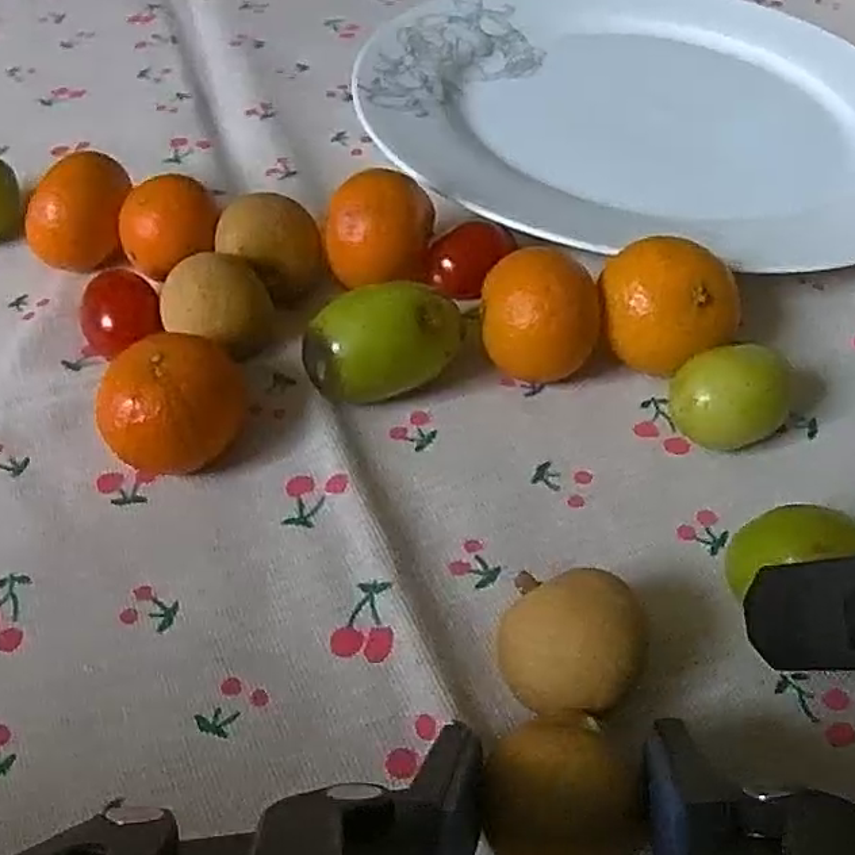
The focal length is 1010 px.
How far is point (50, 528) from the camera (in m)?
0.195
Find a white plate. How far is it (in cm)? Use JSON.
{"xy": [595, 115], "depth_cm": 31.5}
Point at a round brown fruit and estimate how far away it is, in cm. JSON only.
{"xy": [558, 788], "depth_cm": 13.6}
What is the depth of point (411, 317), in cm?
21.5
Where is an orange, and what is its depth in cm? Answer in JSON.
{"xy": [671, 299], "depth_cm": 22.3}
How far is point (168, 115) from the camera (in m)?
0.300
